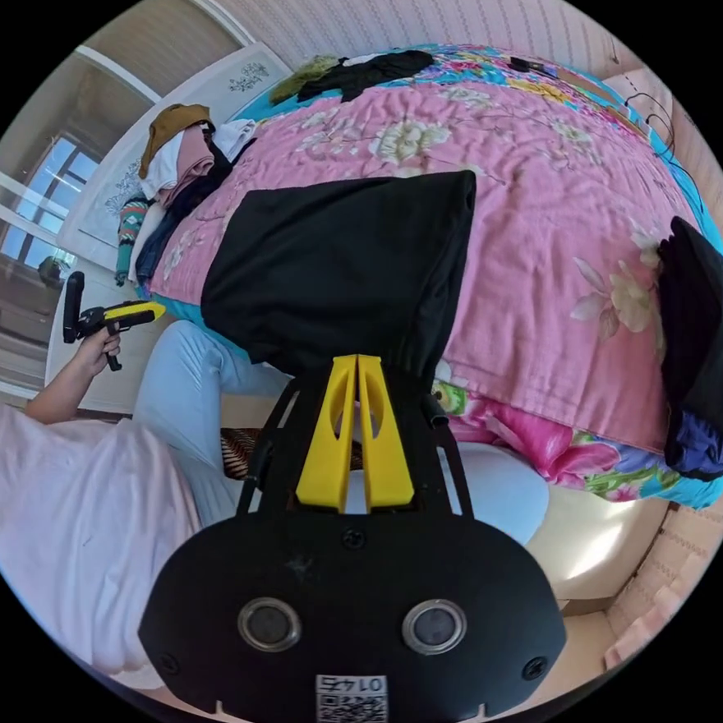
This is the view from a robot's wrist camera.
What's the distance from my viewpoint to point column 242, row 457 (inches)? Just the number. 14.3
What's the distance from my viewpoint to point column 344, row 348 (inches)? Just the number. 9.5
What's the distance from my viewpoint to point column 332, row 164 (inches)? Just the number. 12.5
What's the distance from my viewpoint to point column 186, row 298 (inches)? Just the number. 15.7
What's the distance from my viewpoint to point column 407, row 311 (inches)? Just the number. 8.0
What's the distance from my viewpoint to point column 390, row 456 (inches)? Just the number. 2.7
